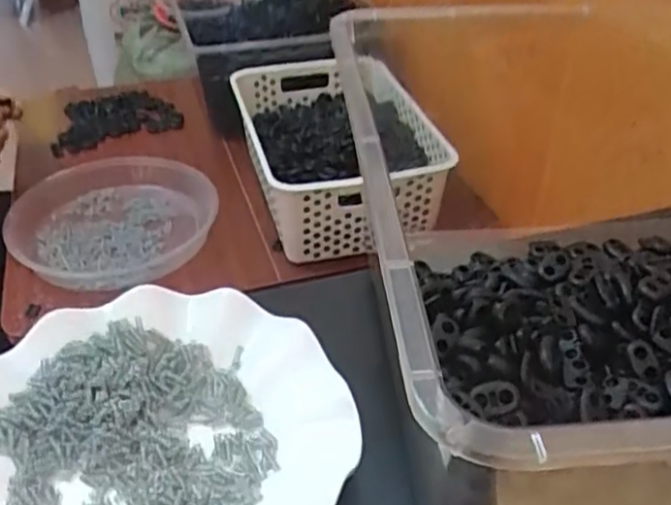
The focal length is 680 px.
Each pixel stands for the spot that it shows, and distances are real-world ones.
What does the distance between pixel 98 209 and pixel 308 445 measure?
2.140 ft

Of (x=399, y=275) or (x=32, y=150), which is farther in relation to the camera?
(x=32, y=150)

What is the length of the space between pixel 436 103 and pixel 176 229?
1.329ft

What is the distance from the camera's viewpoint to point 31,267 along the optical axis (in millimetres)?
733

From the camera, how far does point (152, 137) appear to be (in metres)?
1.051

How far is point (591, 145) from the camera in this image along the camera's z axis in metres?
0.644

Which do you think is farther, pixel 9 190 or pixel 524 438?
pixel 9 190

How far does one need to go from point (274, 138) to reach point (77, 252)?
0.948 feet

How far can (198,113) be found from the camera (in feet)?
3.442

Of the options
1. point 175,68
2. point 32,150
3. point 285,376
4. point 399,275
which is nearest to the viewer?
point 399,275

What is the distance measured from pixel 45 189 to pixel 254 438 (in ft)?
2.238

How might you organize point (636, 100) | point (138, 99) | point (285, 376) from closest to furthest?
point (285, 376), point (636, 100), point (138, 99)

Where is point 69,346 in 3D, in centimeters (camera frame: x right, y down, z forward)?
(-13.4, 4.7, 34.4)

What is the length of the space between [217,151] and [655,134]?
65.5cm

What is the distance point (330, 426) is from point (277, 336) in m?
0.064

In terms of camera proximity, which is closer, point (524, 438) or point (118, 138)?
point (524, 438)

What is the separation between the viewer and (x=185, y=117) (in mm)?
1058

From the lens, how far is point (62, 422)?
1.041 feet

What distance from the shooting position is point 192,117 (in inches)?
41.89

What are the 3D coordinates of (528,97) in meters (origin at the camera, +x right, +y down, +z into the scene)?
(0.259, -0.207, 0.914)

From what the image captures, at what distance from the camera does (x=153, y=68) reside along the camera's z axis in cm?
145.0

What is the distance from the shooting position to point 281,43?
3.144ft

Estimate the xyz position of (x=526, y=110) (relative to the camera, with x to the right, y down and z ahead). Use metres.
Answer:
(0.257, -0.192, 0.922)
